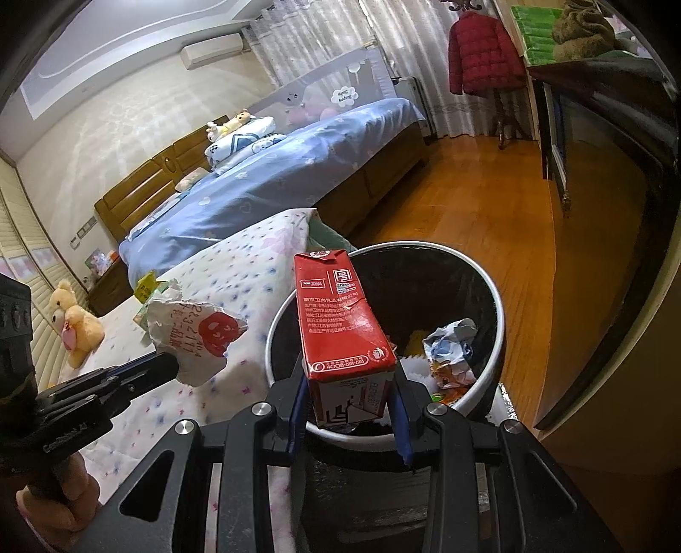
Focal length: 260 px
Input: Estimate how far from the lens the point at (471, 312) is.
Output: ~22.4 cm
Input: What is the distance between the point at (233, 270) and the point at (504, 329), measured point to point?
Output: ~30.3 cm
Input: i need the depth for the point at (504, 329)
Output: ~14.8 cm
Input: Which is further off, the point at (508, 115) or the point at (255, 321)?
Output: the point at (508, 115)
